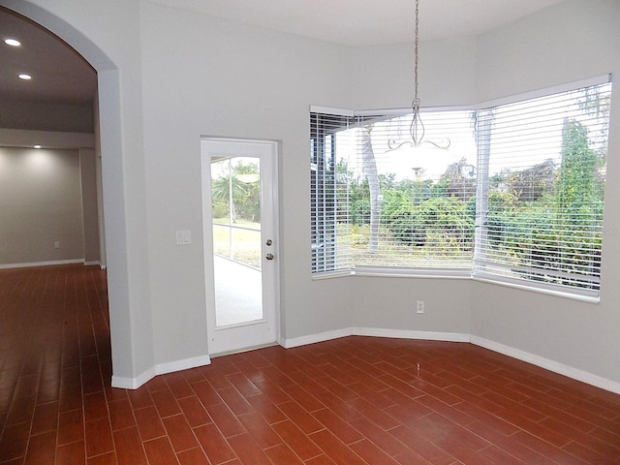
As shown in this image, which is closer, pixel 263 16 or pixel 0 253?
pixel 263 16

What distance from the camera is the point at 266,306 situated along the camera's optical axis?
4176 millimetres

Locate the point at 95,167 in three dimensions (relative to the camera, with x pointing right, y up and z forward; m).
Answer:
(-4.61, 1.41, 8.66)

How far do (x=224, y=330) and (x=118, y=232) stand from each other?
54.9 inches

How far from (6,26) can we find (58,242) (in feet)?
18.8

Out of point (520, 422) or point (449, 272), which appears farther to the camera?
point (449, 272)

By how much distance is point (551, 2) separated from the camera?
3348 millimetres

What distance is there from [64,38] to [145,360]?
8.40 feet

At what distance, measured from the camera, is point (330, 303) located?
4371 millimetres

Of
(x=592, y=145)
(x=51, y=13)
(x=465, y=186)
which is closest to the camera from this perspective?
(x=51, y=13)

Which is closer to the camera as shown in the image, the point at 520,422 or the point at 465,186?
the point at 520,422

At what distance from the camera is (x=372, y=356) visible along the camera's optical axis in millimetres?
3881

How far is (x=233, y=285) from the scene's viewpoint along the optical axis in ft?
13.1

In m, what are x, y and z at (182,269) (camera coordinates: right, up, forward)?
(-1.13, -0.33, 3.58)

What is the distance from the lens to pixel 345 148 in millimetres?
4379

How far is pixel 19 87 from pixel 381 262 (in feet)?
22.1

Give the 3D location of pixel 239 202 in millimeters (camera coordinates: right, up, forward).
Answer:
(-695, 292, 3986)

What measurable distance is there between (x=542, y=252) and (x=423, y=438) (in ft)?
6.90

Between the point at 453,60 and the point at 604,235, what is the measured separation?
7.16 feet

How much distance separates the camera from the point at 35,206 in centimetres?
862

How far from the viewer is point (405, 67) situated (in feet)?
13.7

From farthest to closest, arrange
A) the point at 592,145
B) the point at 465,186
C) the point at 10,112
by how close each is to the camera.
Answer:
the point at 10,112, the point at 465,186, the point at 592,145

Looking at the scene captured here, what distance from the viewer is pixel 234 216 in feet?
13.0
